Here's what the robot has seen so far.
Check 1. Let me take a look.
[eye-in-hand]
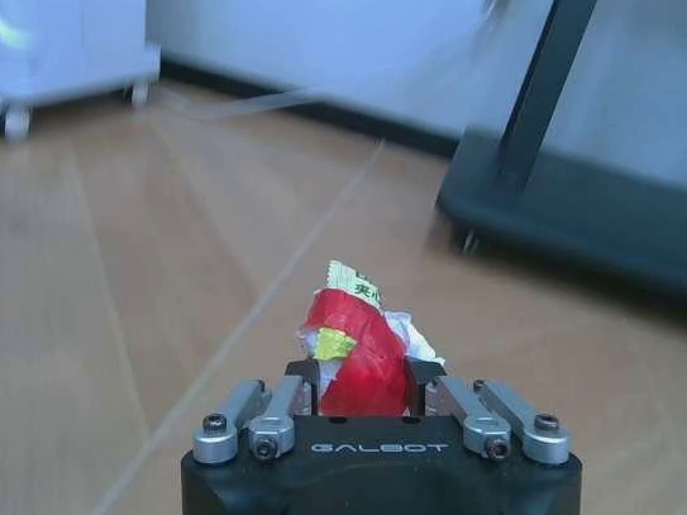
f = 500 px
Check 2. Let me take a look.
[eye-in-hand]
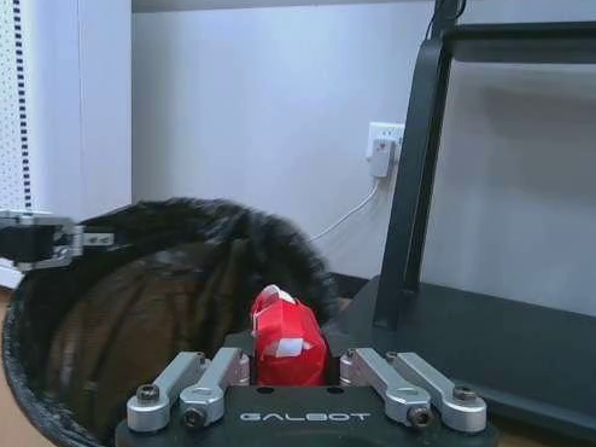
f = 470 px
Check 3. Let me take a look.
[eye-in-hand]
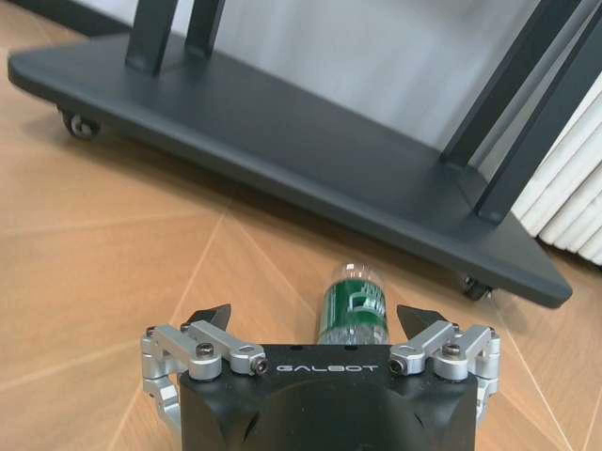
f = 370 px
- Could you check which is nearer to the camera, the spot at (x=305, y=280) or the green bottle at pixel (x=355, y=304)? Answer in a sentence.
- Of the green bottle at pixel (x=355, y=304) and the spot at (x=305, y=280), the one nearer the lens is the green bottle at pixel (x=355, y=304).
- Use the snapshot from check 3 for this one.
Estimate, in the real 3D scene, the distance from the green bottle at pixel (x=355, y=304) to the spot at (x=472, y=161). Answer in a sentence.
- The distance from the green bottle at pixel (x=355, y=304) to the spot at (x=472, y=161) is 23.3 inches.
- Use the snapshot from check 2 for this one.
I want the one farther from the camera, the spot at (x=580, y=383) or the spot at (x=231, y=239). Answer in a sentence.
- Given the spot at (x=580, y=383) and the spot at (x=231, y=239), the farther one from the lens is the spot at (x=580, y=383).
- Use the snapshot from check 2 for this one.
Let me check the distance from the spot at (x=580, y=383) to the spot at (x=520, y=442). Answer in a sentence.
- The spot at (x=580, y=383) and the spot at (x=520, y=442) are 4.9 inches apart.
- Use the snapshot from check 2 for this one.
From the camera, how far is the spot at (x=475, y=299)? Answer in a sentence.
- The distance between the lens and the spot at (x=475, y=299) is 39.9 inches.
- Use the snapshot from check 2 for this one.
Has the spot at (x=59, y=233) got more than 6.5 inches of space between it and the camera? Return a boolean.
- True
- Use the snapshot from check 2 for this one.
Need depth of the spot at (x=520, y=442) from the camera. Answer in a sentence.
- The spot at (x=520, y=442) appears at a camera distance of 27.2 inches.
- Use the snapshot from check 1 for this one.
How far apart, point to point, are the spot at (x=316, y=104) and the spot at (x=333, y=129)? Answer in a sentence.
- The spot at (x=316, y=104) and the spot at (x=333, y=129) sit about 2.4 inches from each other.
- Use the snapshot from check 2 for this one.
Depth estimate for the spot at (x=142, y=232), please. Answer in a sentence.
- The distance from the camera to the spot at (x=142, y=232) is 15.8 inches.
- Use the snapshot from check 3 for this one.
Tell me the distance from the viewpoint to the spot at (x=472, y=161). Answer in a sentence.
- The camera is separated from the spot at (x=472, y=161) by 30.1 inches.
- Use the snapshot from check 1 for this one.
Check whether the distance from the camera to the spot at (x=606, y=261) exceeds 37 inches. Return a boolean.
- False
